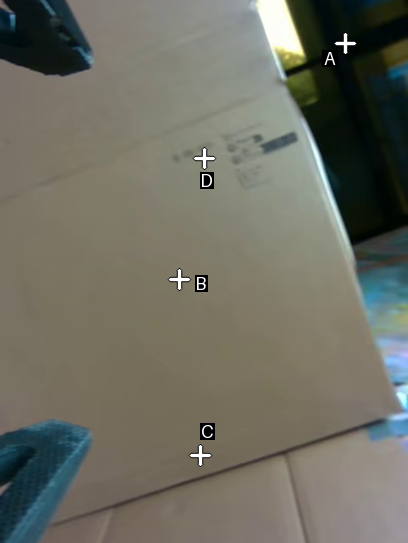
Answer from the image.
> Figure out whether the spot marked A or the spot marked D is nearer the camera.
the spot marked D
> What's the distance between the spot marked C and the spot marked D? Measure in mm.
589 millimetres
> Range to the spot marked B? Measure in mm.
712 millimetres
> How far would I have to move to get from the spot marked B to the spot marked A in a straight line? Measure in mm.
2833 millimetres
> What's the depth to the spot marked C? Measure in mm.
771 millimetres
